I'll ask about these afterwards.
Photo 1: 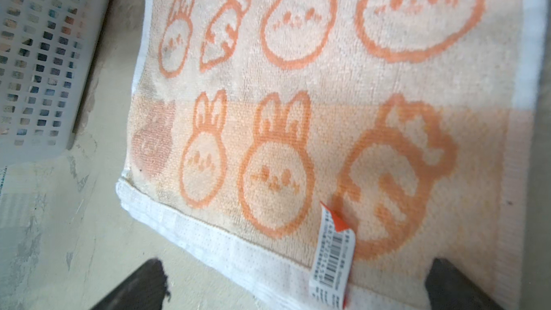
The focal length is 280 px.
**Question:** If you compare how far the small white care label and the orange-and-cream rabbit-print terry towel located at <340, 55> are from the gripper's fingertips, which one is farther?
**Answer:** the orange-and-cream rabbit-print terry towel

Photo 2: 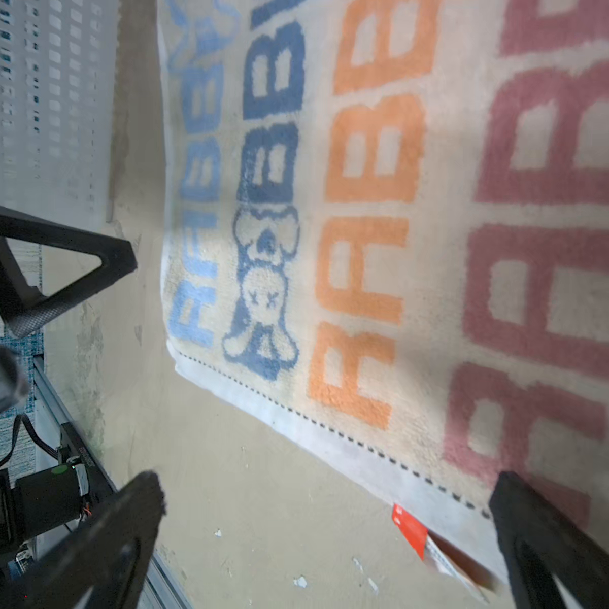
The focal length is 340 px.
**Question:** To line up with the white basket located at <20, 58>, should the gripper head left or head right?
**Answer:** left

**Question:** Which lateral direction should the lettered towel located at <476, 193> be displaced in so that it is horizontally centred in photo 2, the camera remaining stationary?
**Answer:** left

